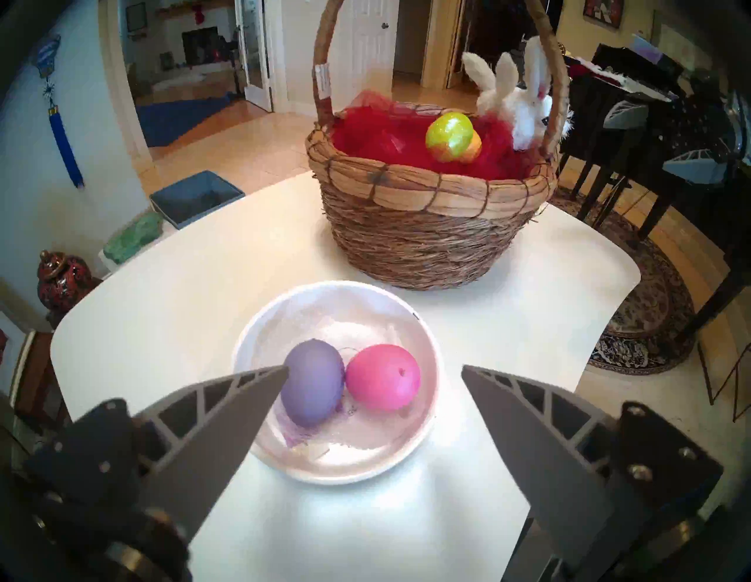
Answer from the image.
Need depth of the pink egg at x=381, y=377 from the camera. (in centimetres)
approx. 16.1 centimetres
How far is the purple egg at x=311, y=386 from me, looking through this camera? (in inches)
approx. 6.6 inches
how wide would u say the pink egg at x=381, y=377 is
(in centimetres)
approx. 4.6 centimetres
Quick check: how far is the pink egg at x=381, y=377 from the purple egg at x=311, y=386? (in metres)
approx. 0.042 metres
